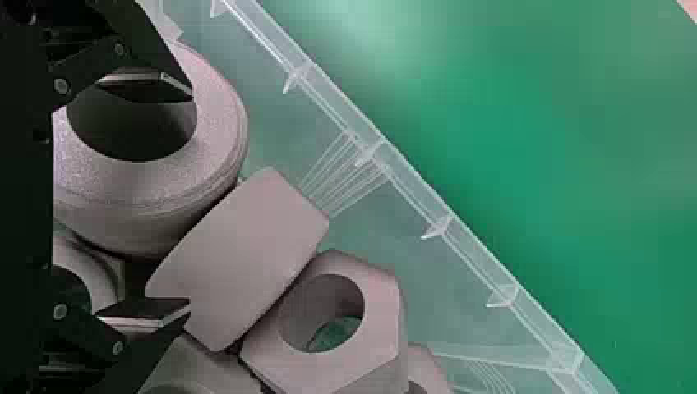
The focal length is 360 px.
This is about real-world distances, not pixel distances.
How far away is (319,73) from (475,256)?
113 mm

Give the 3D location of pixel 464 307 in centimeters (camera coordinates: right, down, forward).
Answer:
(6.4, 6.0, 19.8)

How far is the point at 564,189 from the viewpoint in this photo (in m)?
0.430

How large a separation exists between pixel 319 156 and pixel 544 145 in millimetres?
364

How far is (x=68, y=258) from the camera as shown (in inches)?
6.83

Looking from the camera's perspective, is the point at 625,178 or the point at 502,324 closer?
the point at 502,324

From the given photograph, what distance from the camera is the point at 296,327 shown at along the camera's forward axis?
0.214m

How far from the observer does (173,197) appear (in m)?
0.151

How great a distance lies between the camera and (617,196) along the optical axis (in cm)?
46.2

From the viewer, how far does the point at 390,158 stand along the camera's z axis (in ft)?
0.532

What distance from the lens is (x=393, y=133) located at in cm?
36.7

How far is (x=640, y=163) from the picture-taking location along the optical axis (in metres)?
0.500

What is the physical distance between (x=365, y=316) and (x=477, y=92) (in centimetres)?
33.8

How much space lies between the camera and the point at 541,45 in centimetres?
50.1

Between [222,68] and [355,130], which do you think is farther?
[222,68]

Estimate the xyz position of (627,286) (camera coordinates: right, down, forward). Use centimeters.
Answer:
(33.0, 10.3, 41.8)

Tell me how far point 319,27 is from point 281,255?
0.965ft

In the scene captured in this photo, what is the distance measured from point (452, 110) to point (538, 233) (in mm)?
168

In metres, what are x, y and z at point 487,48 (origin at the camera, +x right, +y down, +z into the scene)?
(0.178, -0.198, 0.458)

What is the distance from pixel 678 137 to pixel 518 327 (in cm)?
59.4

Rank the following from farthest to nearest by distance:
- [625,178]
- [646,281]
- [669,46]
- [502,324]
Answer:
[669,46], [625,178], [646,281], [502,324]

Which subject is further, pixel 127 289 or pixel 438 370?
pixel 438 370

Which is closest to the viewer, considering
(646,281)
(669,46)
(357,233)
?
(357,233)
